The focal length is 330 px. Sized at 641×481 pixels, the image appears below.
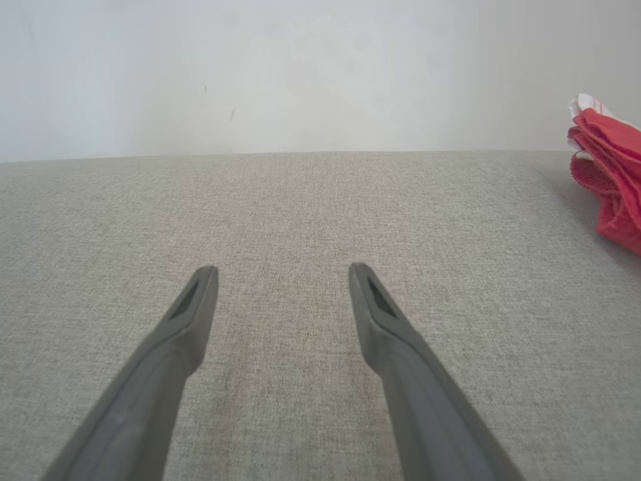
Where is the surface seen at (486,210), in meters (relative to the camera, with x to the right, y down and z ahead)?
(0.115, -0.020, 0.237)

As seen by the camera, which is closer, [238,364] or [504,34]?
[238,364]

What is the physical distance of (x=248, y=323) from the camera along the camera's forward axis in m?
0.151

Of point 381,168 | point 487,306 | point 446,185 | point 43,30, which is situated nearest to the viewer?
point 487,306

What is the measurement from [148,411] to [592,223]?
279 mm

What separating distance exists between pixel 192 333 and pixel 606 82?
2.024ft

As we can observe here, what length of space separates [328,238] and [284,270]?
4.0 centimetres

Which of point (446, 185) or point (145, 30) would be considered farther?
point (145, 30)

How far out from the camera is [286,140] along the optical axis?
0.510 m

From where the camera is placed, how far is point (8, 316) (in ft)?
0.485

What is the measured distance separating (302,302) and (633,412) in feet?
0.466

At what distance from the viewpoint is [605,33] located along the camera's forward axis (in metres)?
0.435

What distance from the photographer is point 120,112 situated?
484mm

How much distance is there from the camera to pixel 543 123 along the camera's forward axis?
1.628 ft

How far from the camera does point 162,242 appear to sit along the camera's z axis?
0.198 metres

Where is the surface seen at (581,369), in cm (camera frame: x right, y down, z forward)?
(11.1, 5.5, 13.9)

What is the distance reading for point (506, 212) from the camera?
0.774 feet

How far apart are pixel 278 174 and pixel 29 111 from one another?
1.579 ft

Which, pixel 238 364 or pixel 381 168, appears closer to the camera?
pixel 238 364

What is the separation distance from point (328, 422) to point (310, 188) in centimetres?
18.4

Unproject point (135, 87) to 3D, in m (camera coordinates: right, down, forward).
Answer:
(-0.269, -0.223, 0.466)

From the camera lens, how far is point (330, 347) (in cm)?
14.2

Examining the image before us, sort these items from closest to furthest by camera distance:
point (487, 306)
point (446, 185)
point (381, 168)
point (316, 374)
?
point (316, 374) → point (487, 306) → point (446, 185) → point (381, 168)
